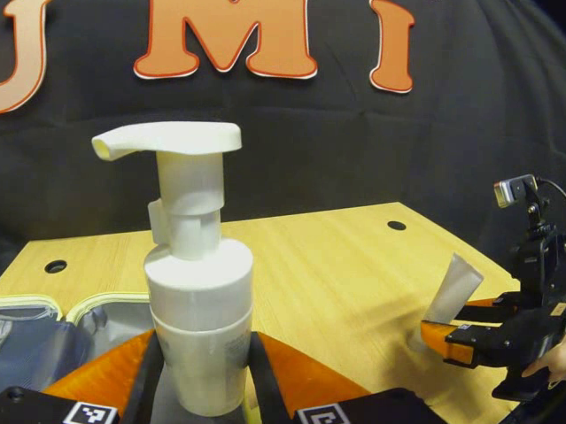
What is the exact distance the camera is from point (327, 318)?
439 mm

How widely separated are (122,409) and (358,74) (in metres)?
0.749

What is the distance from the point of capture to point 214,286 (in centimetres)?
9.2

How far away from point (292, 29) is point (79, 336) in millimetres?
740

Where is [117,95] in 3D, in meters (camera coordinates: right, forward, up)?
(-0.304, 0.439, 0.268)

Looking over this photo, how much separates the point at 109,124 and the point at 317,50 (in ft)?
1.589

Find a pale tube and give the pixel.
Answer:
[454,290]

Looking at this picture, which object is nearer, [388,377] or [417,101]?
[388,377]

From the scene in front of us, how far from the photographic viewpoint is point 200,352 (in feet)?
0.342

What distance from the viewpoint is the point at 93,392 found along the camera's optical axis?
6.4 cm

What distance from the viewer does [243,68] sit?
1.658 ft

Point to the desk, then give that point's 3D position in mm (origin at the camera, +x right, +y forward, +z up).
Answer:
[331, 268], at (106, 578, -131)

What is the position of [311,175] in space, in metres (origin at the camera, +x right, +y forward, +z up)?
(0.077, 0.736, 0.106)

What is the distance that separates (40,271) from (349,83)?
2.923ft

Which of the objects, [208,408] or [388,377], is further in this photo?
[388,377]

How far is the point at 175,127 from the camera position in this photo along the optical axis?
80 millimetres

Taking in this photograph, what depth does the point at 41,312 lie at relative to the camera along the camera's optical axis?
0.991ft

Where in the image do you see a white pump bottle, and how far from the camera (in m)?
[197, 277], 0.093 m

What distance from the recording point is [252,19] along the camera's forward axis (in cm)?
44.4

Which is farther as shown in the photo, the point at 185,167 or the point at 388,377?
the point at 388,377
